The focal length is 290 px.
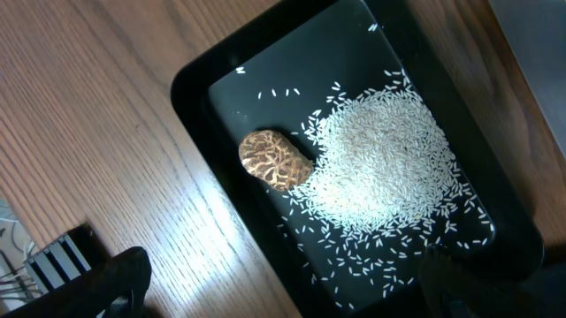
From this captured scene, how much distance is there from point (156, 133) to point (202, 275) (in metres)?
0.145

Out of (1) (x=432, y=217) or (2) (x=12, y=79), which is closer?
(1) (x=432, y=217)

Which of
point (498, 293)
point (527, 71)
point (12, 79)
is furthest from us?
point (12, 79)

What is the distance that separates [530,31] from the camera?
0.759 feet

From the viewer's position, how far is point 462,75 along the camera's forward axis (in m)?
0.241

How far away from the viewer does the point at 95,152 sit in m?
0.280

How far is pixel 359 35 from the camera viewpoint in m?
0.242

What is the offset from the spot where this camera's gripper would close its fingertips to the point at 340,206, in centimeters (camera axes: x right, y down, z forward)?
(5.0, 0.8, 16.2)

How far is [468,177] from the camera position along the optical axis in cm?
24.5

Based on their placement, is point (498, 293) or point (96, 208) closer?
point (498, 293)

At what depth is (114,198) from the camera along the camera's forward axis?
0.283m

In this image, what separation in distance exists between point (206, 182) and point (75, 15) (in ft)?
0.657

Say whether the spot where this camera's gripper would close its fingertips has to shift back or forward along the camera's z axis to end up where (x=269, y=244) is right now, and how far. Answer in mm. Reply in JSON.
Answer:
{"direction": "forward", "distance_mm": 158}

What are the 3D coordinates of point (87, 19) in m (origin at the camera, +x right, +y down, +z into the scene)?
(-0.186, -0.131, 0.268)

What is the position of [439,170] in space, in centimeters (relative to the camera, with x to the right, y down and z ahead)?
(13.3, 1.0, 24.6)

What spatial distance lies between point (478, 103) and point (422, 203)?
9.7 cm

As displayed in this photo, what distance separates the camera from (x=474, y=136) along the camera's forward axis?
0.708 ft

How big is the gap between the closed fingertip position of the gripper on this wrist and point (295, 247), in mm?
179

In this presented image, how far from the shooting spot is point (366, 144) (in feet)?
0.817

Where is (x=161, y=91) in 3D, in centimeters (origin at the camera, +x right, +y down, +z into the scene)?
(-11.6, -6.4, 26.8)

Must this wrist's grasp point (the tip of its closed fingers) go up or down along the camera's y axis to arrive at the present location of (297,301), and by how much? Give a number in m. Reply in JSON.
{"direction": "down", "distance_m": 0.087}

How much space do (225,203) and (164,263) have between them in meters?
0.090

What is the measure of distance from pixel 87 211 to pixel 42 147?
0.078 meters

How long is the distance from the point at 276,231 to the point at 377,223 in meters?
0.091

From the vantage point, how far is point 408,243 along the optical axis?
0.256 meters

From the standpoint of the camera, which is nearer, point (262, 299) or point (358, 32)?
point (358, 32)

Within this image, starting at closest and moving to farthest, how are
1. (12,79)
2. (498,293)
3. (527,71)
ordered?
(498,293)
(527,71)
(12,79)
